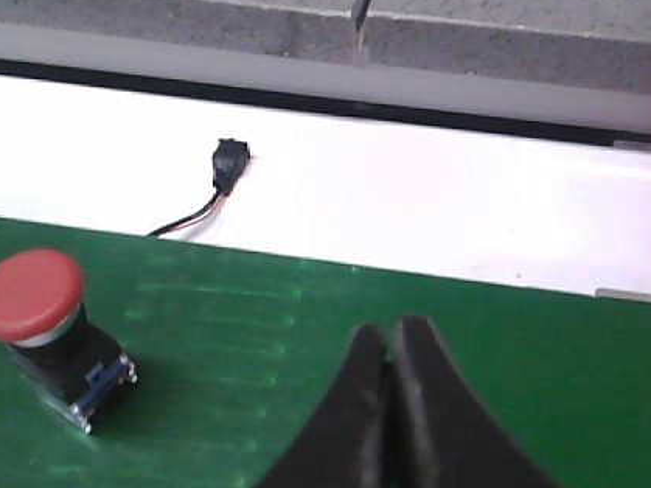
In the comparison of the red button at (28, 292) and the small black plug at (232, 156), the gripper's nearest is the red button.
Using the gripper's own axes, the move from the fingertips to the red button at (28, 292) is 128 mm to the left, 62 mm down and 137 mm forward.
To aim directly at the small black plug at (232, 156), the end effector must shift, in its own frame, down.
